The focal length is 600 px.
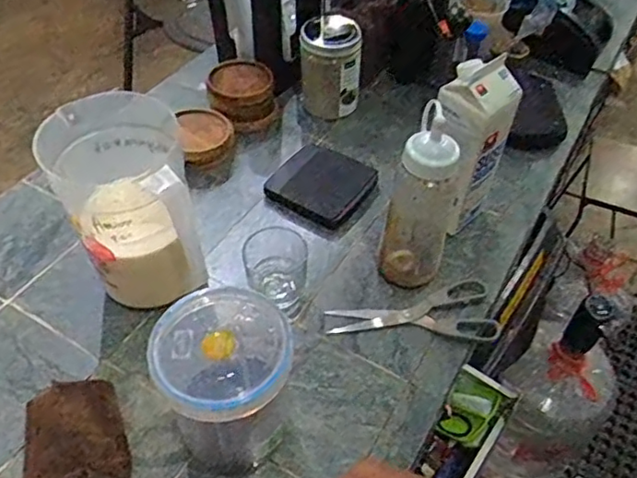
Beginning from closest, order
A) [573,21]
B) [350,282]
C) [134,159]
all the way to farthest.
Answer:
[134,159] → [350,282] → [573,21]

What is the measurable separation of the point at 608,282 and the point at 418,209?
1.04m

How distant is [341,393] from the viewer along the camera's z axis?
2.129ft

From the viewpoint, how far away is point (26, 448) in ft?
1.97

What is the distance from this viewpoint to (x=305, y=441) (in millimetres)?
612

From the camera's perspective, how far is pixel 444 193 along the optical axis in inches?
24.72

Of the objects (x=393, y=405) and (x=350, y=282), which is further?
(x=350, y=282)

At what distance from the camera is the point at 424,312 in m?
0.71

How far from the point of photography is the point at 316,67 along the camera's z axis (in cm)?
90.4

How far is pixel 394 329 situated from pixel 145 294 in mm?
285

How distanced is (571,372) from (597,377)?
0.192 feet

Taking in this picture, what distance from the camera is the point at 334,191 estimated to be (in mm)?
841

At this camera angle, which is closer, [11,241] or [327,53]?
[11,241]

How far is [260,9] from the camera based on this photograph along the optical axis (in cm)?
90.4

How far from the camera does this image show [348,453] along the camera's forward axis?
60.5 centimetres

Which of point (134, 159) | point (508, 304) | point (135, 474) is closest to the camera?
point (135, 474)

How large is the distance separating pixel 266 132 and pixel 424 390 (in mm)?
469

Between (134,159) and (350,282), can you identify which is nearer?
(134,159)

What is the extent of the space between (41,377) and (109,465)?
0.15 meters

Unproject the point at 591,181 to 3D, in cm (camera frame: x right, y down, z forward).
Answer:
(79.3, -16.8, 170.1)

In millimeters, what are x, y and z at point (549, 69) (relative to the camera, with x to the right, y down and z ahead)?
(428, -313, 1087)

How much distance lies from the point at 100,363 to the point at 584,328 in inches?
36.07

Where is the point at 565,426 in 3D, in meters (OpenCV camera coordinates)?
(0.549, 0.417, 1.304)
